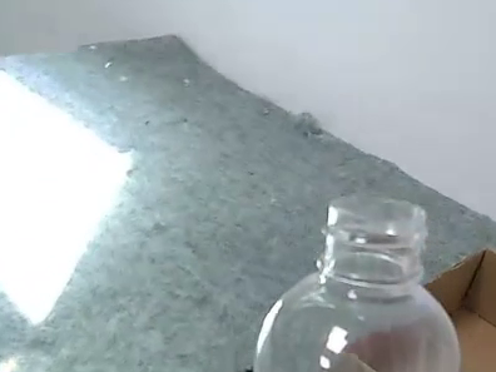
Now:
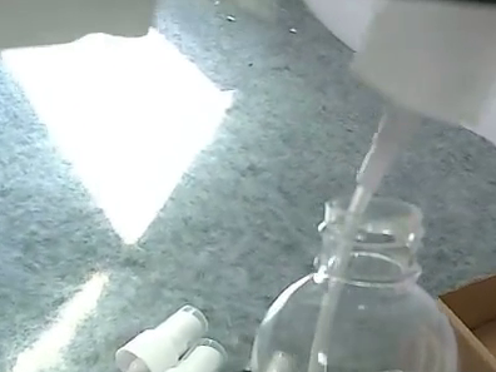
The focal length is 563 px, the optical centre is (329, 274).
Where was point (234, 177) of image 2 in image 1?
[139, 239]
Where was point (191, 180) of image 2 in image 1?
[96, 248]
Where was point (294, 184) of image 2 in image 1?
[202, 237]
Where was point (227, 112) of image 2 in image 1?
[128, 174]
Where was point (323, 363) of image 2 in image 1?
moved
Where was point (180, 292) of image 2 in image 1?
[93, 365]
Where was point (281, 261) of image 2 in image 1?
[194, 316]
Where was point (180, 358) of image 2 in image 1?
out of view
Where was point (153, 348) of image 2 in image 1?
out of view
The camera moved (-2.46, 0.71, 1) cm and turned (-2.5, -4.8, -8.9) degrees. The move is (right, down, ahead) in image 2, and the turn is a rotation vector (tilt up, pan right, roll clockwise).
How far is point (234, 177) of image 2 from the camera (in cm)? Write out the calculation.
Match in image 1: (139, 239)
Lens distortion: small
Without the rotation = (139, 239) rotated by (2.5, 4.8, 8.9) degrees = (199, 191)
Shift in x = 199 - 234 = -35 px
Pixels from centre = 199 - 329 = -130 px
Depth = (focal length * move right - pixels from centre * move ahead) / shift = (563 * (-2.46) - (-130) * 1) / (-35) = (-1384.98 - (-130)) / (-35) = -1254.98 / (-35) = 35.9 cm
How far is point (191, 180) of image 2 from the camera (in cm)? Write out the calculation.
Match in image 1: (96, 248)
Lens distortion: small
Without the rotation = (96, 248) rotated by (2.5, 4.8, 8.9) degrees = (157, 193)
Shift in x = 157 - 191 = -34 px
Pixels from centre = 157 - 329 = -172 px
Depth = (focal length * move right - pixels from centre * move ahead) / shift = (563 * (-2.46) - (-172) * 1) / (-34) = (-1384.98 - (-172)) / (-34) = -1212.98 / (-34) = 35.7 cm
